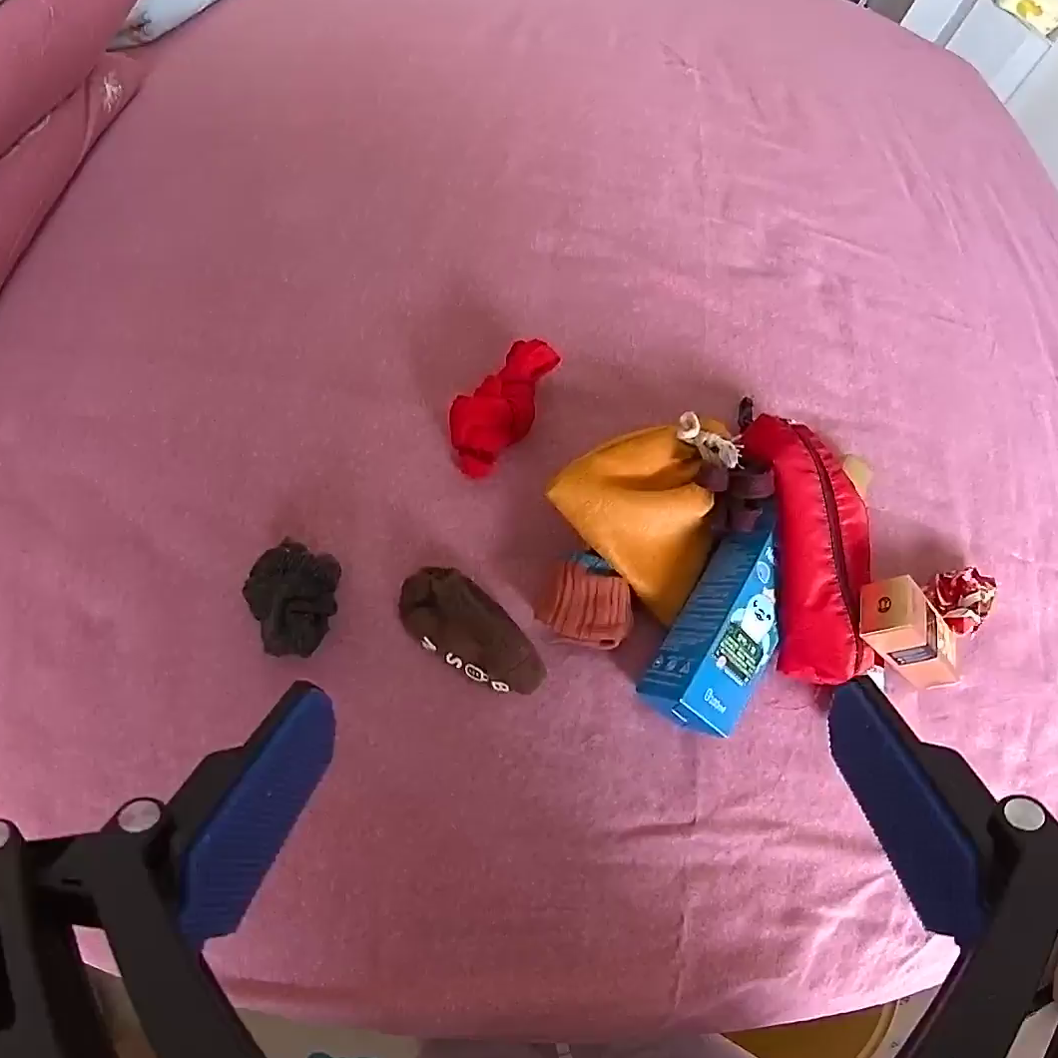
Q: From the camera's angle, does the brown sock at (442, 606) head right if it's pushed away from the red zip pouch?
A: no
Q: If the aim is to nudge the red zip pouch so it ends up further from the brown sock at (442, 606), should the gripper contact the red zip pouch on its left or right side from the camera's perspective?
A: left
